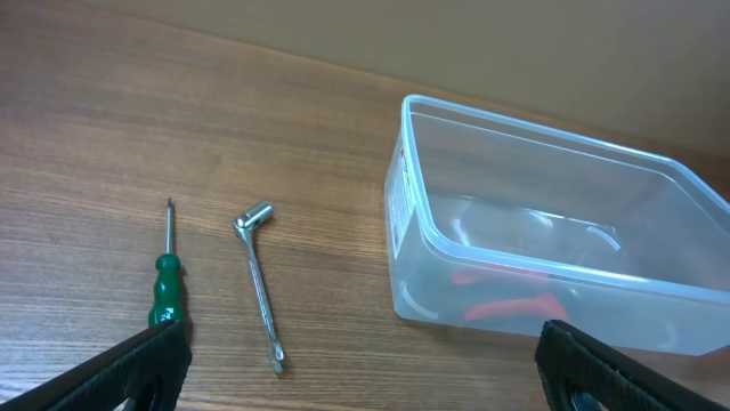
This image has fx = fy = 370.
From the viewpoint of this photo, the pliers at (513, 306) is 257 mm away.
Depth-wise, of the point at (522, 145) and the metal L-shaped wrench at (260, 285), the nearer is the metal L-shaped wrench at (260, 285).
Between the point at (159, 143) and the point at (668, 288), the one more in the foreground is the point at (668, 288).
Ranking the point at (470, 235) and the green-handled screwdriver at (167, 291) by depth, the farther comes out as the point at (470, 235).
